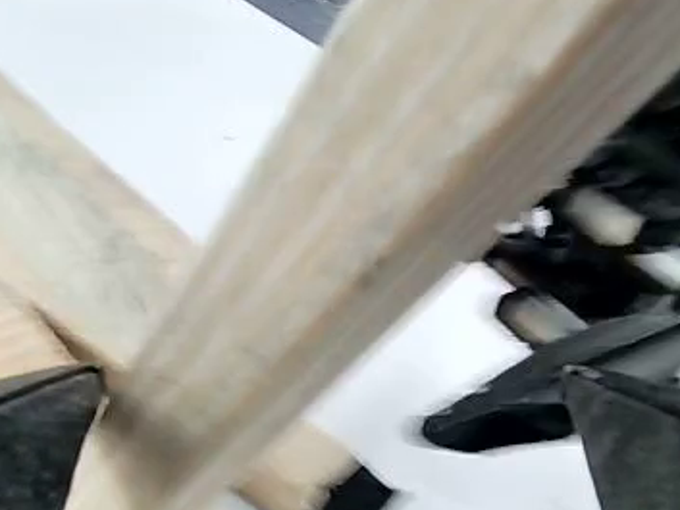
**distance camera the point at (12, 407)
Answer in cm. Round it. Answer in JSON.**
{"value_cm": 7}

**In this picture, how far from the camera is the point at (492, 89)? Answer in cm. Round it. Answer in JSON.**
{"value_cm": 7}

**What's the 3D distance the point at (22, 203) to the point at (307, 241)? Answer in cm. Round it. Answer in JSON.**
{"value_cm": 6}

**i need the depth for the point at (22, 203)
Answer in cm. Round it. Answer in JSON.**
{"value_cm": 11}

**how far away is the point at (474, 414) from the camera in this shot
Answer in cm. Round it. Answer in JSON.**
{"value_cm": 13}

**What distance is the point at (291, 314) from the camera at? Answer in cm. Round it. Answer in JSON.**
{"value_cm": 8}

